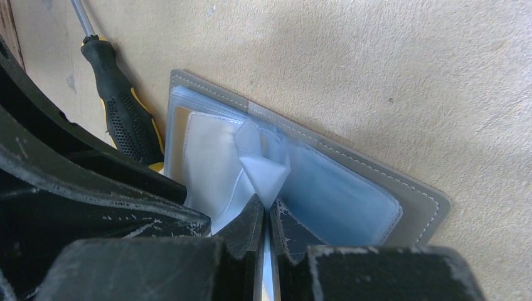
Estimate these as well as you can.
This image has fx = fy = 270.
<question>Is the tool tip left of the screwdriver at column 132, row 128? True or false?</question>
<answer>False</answer>
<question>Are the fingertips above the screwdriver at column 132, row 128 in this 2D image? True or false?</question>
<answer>False.</answer>
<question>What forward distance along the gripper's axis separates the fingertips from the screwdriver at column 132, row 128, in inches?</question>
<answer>Still 1.9in.</answer>
